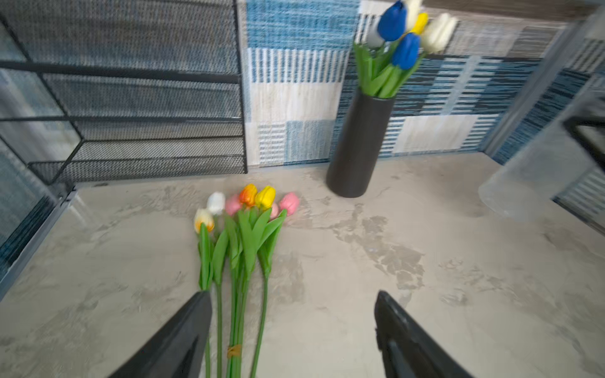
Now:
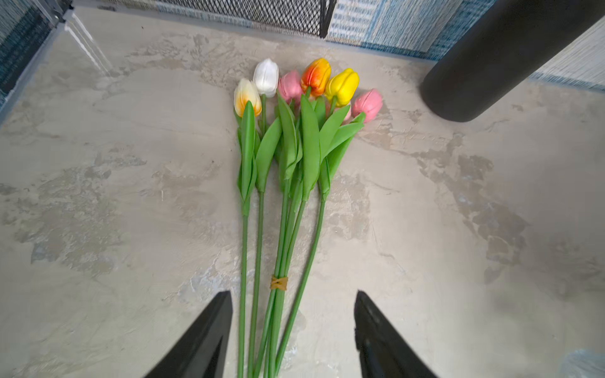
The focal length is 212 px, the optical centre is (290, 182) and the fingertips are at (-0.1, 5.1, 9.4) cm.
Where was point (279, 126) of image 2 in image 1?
[226, 233]
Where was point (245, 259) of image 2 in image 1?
[208, 344]
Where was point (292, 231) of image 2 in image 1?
[241, 307]
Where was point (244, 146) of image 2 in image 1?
[202, 254]
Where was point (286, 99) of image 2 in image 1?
[230, 213]
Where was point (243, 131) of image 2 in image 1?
[200, 243]
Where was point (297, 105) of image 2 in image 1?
[237, 216]
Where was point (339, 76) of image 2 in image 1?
[261, 192]
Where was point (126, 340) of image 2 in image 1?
out of view
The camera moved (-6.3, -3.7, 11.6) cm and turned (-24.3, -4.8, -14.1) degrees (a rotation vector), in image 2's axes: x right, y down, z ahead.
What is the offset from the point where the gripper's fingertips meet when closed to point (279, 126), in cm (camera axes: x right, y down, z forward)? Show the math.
In image 1: (226, 233)
Lens distortion: small
With the camera's turn undone = (226, 233) rotated by (24.3, 4.8, 14.1) degrees = (246, 128)
Parallax in x = 246 - 279 = -33 px
Pixels from centre = 246 - 290 = -44 px
Depth = (focal length · move right - pixels from centre · move ahead) / parallax = (212 · (-6.3) - (-44) · 11.6) / (-33) = (-1335.6 - (-510.4)) / (-33) = -825.2 / (-33) = 25.0 cm
Right of the camera ≈ -1.4 cm
Down from the camera ≈ -6.2 cm
From the fingertips = (right, down, depth) - fingertips = (-1.4, -6.2, 25.0) - (-0.1, 5.1, 9.4) = (-1.3, -11.3, 15.6) cm
Would closing now pinch that exact spot? no
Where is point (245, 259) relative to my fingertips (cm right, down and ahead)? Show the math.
In image 1: (208, 344)
Lens distortion: small, but non-square pixels can throw off triangulation
Estimated depth ≈ 21.8 cm
Right of the camera ≈ -4.7 cm
Down from the camera ≈ 7.4 cm
From the fingertips = (right, down, depth) - fingertips = (-4.7, 7.4, 21.8) - (-0.1, 5.1, 9.4) = (-4.6, 2.3, 12.4) cm
Would closing now pinch that exact spot? no
